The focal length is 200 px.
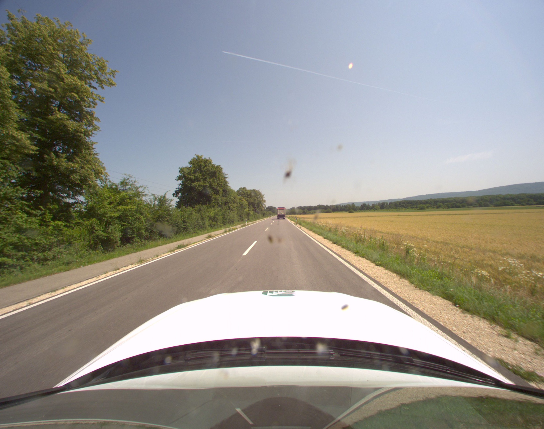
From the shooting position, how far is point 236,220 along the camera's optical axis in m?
41.1

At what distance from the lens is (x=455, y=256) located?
6946mm

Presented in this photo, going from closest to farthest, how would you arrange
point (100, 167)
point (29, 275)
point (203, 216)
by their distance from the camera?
point (29, 275)
point (100, 167)
point (203, 216)

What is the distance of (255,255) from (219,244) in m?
4.03

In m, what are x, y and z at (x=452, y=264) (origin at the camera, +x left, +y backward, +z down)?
(-5.19, -5.97, 1.50)

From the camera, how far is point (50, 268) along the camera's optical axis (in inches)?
320

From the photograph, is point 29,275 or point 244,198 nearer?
point 29,275

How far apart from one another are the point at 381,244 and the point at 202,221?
65.7ft

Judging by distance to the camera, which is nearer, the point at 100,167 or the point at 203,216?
the point at 100,167

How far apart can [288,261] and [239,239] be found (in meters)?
7.36

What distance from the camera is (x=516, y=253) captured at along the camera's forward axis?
6.79m

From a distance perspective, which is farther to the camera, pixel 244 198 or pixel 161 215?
pixel 244 198

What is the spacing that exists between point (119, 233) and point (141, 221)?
1678 millimetres

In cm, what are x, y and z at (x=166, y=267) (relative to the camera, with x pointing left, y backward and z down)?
(347, -649, 171)

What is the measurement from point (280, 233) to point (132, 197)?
1109cm

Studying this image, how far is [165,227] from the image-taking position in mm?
16724

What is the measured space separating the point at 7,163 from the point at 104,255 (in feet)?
18.4

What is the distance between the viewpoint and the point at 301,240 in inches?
471

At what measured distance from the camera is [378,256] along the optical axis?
688 cm

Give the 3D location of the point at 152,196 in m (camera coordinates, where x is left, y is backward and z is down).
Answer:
(10.50, -17.30, -1.43)

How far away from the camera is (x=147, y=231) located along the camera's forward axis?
49.3 feet

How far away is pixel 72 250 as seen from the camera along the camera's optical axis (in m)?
9.75

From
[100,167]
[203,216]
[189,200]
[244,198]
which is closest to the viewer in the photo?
[100,167]
